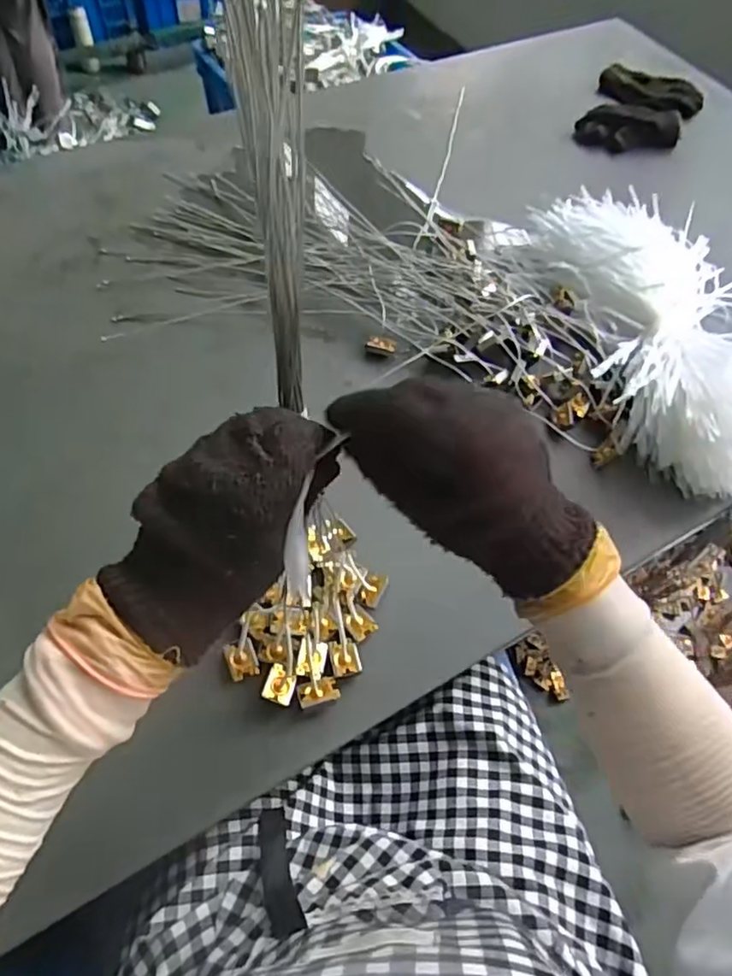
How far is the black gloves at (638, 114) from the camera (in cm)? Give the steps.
Endpoints: (587, 111), (699, 111)
Real span ≈ 20.8 cm
Span in pixels = 699 − 587 = 112 px
Focal length ≈ 630 px
Distance from the camera = focal length × real span ÷ span in pixels = 630 × 20.8 ÷ 112 = 117.0 cm
